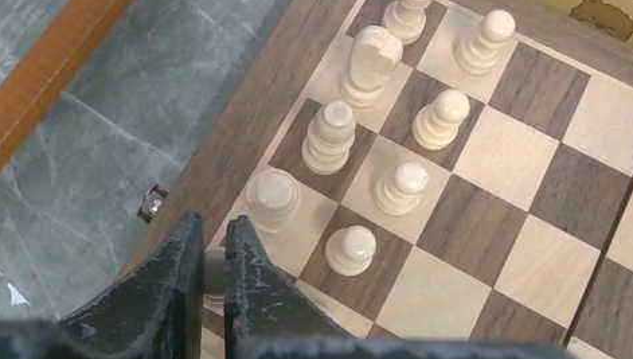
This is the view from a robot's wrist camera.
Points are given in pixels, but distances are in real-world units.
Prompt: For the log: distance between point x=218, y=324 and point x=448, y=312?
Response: About 14.2 cm.

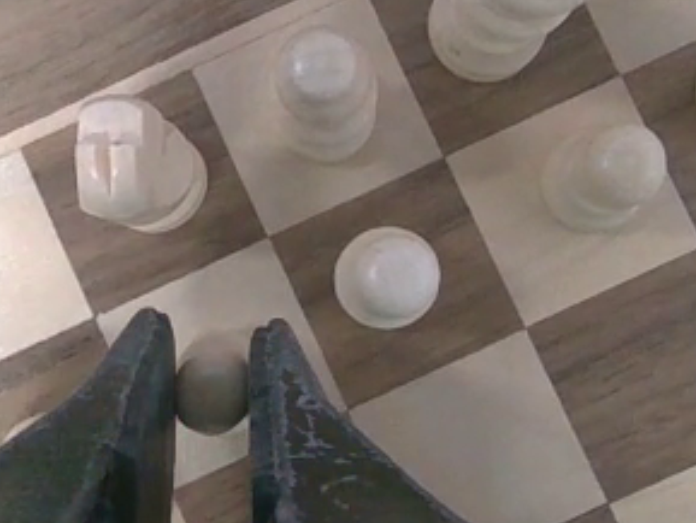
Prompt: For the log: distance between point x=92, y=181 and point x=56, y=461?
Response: About 4.7 cm.

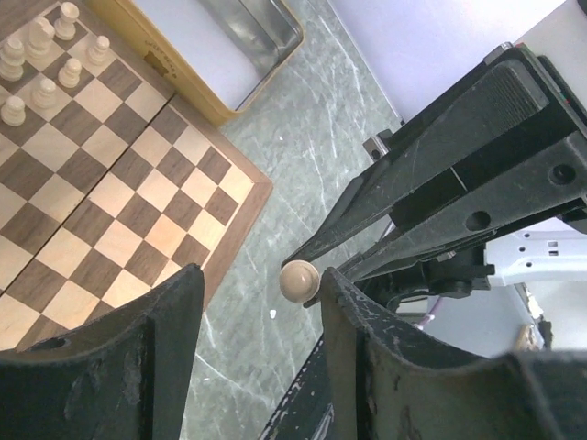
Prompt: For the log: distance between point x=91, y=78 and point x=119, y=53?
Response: About 4.0 cm.

